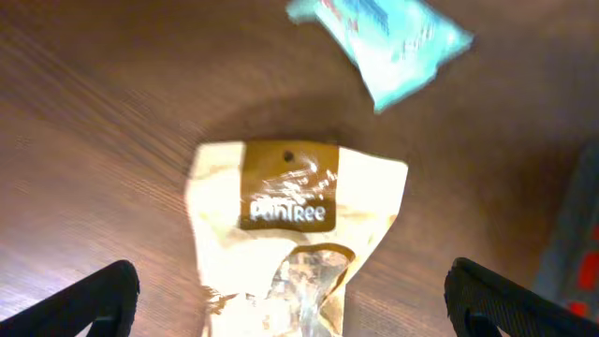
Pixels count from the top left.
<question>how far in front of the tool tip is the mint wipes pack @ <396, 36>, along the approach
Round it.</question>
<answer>0.18 m</answer>
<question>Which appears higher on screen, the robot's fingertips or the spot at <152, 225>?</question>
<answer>the spot at <152, 225></answer>
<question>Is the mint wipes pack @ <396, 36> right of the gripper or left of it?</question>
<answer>right</answer>
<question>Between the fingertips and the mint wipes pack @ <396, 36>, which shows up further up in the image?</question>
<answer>the mint wipes pack @ <396, 36></answer>
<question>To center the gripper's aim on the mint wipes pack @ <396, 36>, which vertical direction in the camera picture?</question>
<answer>up</answer>
